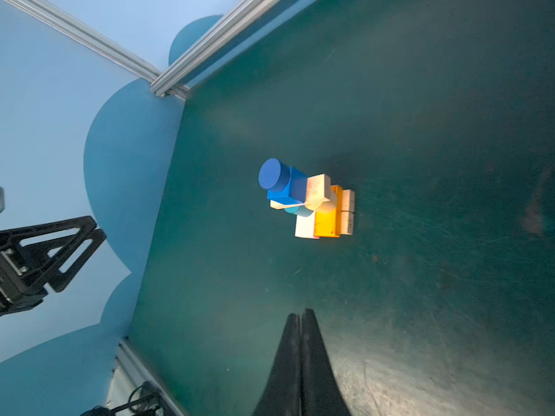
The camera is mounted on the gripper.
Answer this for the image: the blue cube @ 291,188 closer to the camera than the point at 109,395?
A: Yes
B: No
A
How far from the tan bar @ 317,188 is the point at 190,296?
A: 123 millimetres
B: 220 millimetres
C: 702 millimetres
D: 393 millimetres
D
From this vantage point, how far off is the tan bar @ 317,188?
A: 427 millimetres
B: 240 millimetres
B
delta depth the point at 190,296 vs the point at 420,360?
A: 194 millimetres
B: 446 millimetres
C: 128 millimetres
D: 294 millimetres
D
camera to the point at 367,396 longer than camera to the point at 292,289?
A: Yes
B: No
B
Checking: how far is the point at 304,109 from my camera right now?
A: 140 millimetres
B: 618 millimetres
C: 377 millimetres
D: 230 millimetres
C
